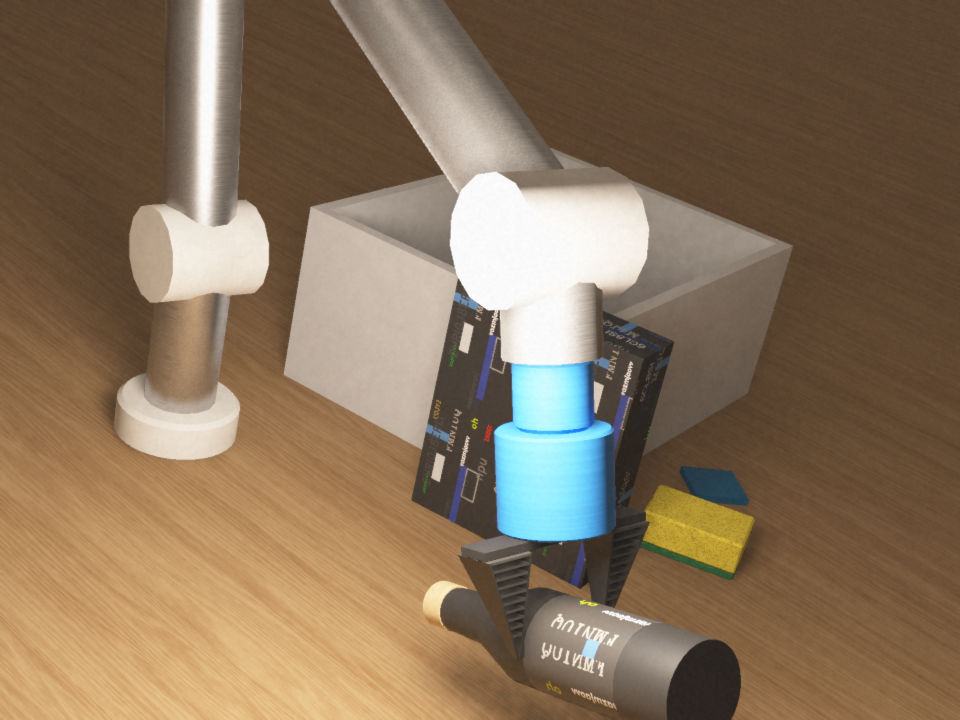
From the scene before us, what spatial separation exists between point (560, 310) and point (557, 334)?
0.01m

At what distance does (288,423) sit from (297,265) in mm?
364

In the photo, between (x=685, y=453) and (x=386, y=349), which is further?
(x=685, y=453)

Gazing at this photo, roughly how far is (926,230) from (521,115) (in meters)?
1.52

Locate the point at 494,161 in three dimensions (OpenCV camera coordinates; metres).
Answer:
(0.008, -0.114, 0.864)

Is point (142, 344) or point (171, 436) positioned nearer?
point (171, 436)

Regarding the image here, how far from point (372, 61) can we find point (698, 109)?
1.78m

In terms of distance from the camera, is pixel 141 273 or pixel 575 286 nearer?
pixel 575 286

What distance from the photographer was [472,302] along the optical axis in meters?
1.17

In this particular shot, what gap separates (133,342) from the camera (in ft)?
4.65

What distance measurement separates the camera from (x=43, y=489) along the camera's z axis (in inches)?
45.83

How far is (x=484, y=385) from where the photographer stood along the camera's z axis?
46.69 inches

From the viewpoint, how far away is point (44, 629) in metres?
1.01

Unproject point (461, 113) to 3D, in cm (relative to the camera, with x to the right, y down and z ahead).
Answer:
(-1.1, -14.5, 88.4)

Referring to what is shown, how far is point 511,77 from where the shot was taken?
2.59m

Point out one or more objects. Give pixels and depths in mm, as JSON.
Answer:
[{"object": "tile", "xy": [714, 485], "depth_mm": 1377}]

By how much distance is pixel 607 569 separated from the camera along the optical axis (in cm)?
91.2

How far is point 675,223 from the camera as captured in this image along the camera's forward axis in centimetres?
157.9
